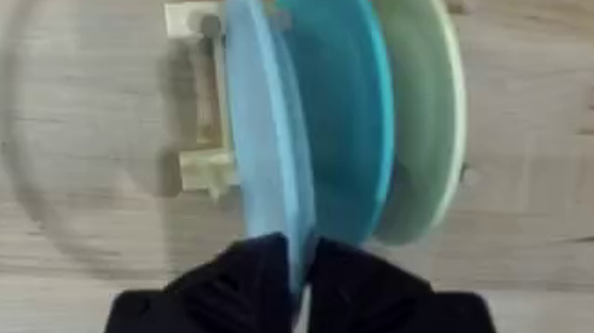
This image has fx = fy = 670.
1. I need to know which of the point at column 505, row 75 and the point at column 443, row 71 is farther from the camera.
The point at column 505, row 75
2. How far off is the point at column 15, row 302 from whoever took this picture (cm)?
31.3 centimeters
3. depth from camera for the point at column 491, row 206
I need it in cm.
35.8 centimeters
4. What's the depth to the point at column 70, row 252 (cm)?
31.3 centimeters
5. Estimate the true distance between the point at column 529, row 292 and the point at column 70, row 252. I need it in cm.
24.9 centimeters
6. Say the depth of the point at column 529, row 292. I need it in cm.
37.6 centimeters
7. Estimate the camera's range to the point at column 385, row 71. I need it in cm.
20.8 centimeters
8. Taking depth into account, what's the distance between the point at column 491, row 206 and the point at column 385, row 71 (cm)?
17.5 centimeters
